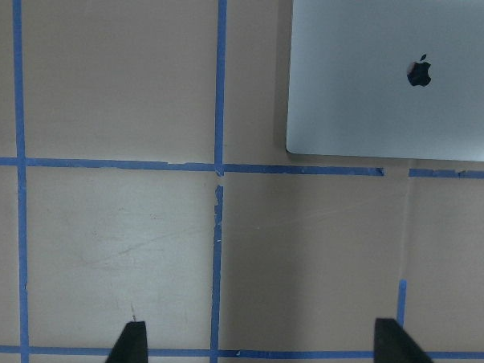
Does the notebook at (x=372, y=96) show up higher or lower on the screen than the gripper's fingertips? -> higher
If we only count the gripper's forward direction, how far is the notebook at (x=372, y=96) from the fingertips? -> roughly 30.6 centimetres
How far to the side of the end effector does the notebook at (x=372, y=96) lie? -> right by 15.6 centimetres
